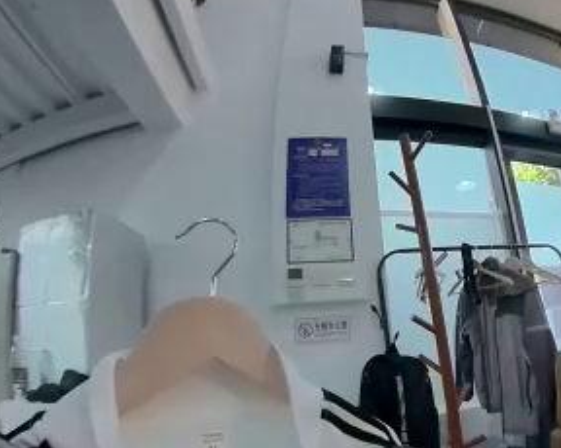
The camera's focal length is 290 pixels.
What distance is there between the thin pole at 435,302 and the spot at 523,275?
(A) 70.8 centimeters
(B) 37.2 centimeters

A

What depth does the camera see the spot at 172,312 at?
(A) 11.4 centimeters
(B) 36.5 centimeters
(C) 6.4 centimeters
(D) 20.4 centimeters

D

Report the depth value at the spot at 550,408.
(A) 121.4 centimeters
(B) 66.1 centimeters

B

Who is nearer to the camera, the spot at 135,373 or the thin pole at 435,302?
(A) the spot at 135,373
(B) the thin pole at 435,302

A

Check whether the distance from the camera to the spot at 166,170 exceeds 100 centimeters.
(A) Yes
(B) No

A

